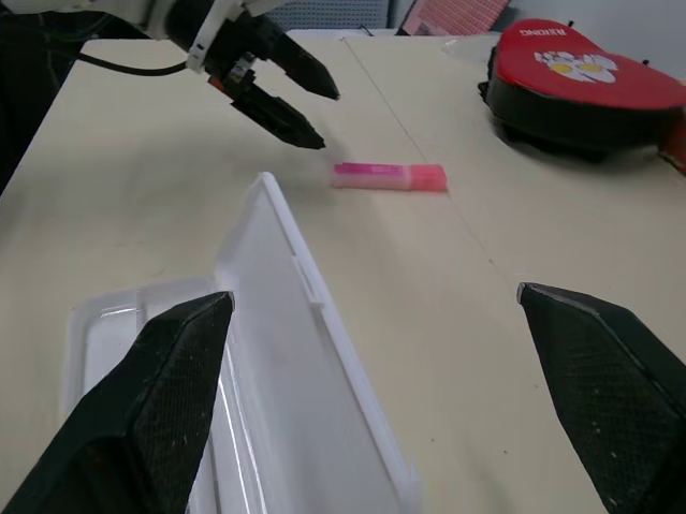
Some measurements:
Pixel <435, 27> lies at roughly 41 in from the camera.
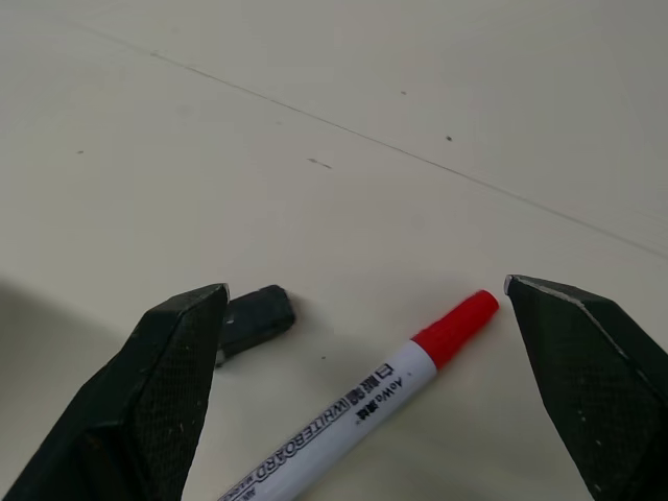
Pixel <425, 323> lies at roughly 6 in from the camera.
